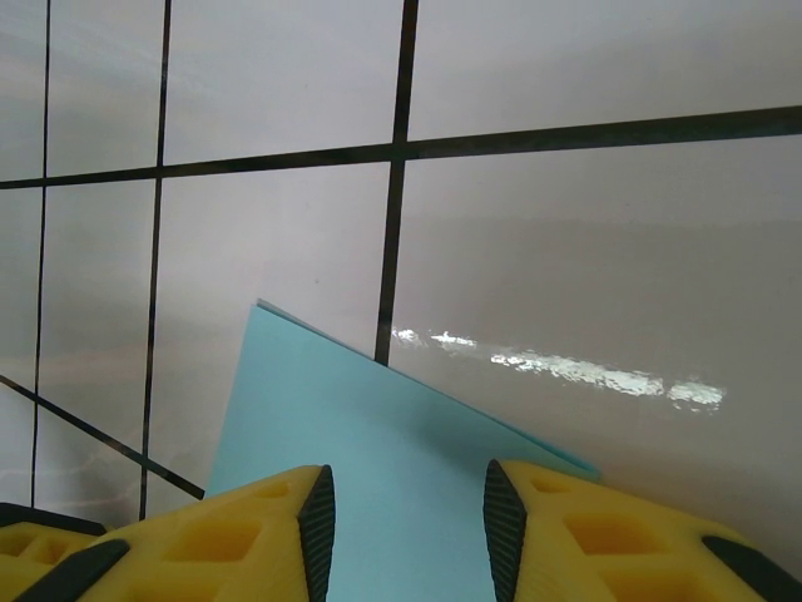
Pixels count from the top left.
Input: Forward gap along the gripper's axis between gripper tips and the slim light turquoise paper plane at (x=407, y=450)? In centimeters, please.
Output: 1.4 cm from the fingertips.
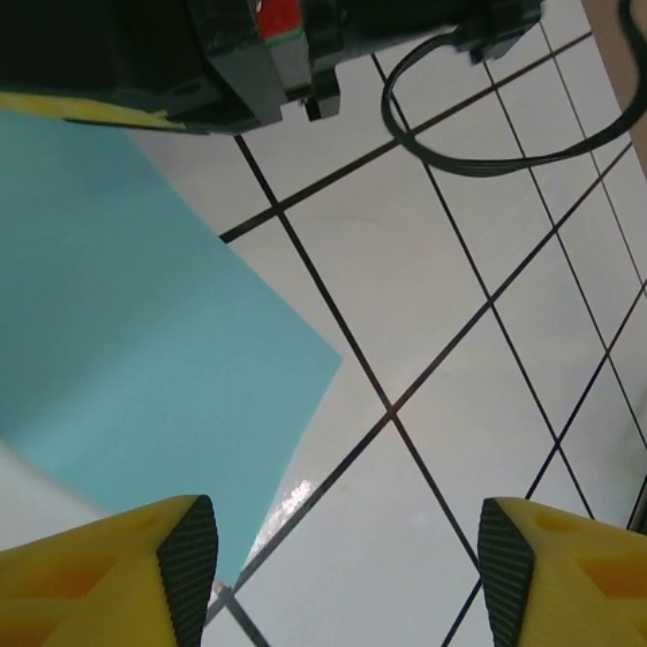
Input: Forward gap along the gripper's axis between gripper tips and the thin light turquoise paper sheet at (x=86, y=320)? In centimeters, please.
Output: 7.5 cm from the fingertips.
